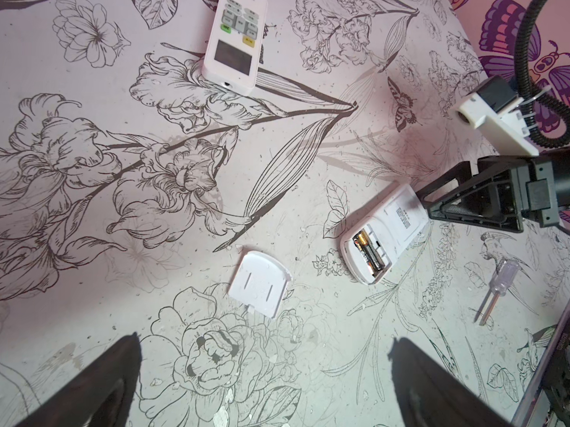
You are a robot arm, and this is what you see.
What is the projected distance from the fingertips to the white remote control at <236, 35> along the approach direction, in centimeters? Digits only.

25.8

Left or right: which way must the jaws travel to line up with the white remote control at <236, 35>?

left

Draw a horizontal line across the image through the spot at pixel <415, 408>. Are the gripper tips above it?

yes

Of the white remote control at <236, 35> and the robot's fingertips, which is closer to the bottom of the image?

the robot's fingertips

